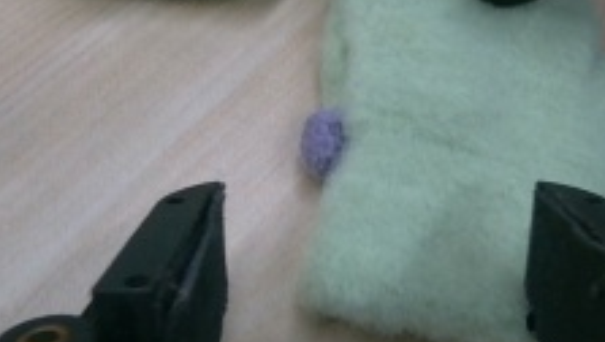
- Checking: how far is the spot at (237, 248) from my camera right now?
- 12.1 cm
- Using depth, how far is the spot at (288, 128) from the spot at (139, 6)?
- 5.0 cm
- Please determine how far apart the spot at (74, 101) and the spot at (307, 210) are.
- 5.7 cm
